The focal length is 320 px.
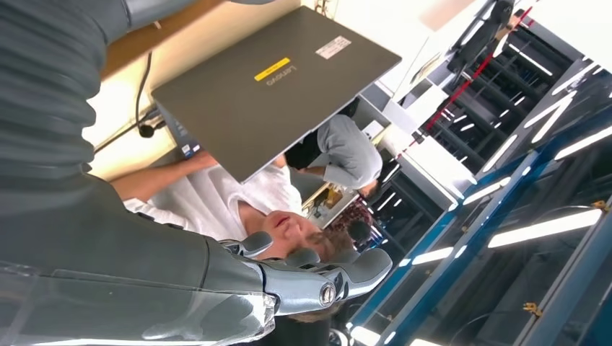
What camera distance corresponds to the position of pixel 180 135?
773 mm

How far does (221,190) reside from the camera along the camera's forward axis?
89.1 centimetres

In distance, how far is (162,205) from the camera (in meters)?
0.82
